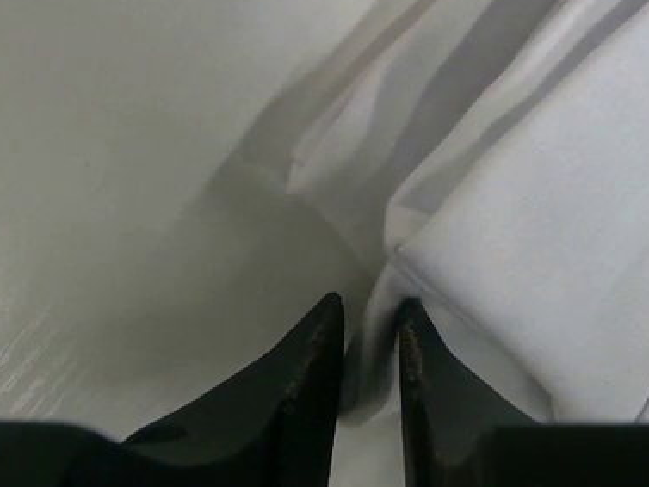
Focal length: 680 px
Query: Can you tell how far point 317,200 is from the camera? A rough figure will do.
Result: about 14 cm
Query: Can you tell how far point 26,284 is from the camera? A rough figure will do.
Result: about 13 cm
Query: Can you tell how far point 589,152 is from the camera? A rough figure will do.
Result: about 14 cm
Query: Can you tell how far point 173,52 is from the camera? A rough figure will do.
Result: about 12 cm
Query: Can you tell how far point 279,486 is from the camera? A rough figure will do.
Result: about 7 cm
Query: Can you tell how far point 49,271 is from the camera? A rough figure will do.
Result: about 13 cm
